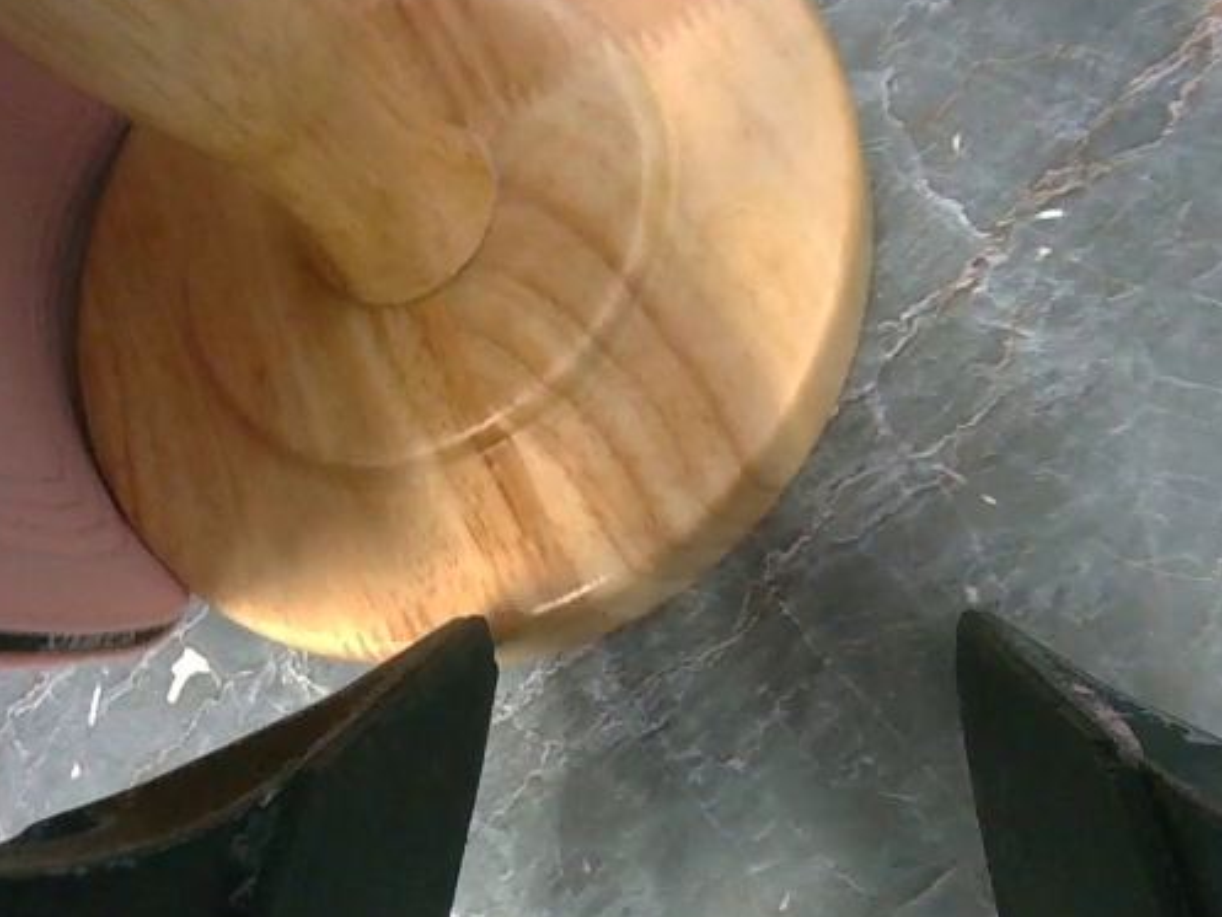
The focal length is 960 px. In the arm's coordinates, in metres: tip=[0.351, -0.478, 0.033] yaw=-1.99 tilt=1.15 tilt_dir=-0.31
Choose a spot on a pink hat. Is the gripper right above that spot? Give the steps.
Pink hat: at (40, 564)
Where the gripper would land: (739, 646)
Gap right in the image ≈ -0.100 m
Gap up in the image ≈ 0.011 m
Image right, in the arm's axes = (cos(yaw), sin(yaw)) = (cos(-1.99), sin(-1.99)) = (-0.407, -0.913)
Image up, in the arm's axes = (-sin(yaw), cos(yaw)) = (0.913, -0.407)
Move = gap right × image right + gap up × image up = -0.100 × (-0.407, -0.913) + 0.011 × (0.913, -0.407) = (0.051, 0.087) m
New position = tip + move = (0.351, -0.478) + (0.051, 0.087) = (0.402, -0.391) m
Distance to move = √(0.051² + 0.087²) = 0.101 m
Lined up (within 0.02 m)? 0.101 ≥ 0.02, so no
